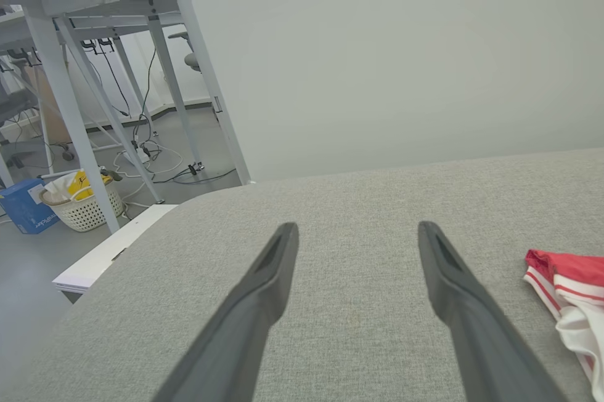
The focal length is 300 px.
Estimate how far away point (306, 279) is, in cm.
27.5
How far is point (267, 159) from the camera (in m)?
0.736
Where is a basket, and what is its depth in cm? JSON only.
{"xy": [84, 206], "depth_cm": 119.0}
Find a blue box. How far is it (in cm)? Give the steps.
Location: (23, 206)
Edge pixels: (16, 184), (40, 232)
Span in pixels = sqrt((40 - 16)**2 + (232 - 184)**2) = 54 px
True span ~ 23.2 cm
Distance = focal length * true span / span in pixels = 300 * 23.2 / 54 = 128.9 cm
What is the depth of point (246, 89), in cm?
64.3
